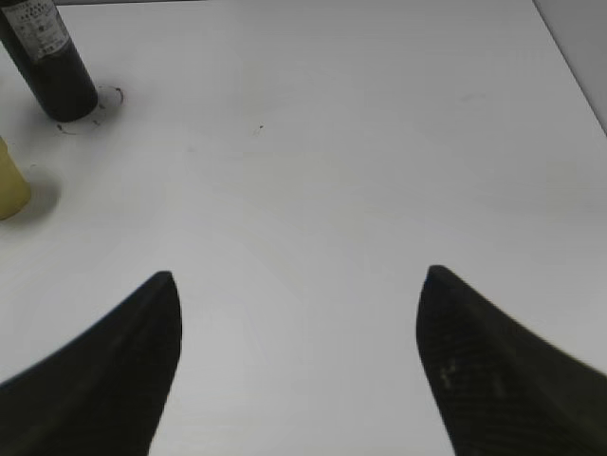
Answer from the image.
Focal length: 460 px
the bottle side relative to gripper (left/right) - left
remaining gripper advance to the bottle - 34.5 cm
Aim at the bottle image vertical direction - up
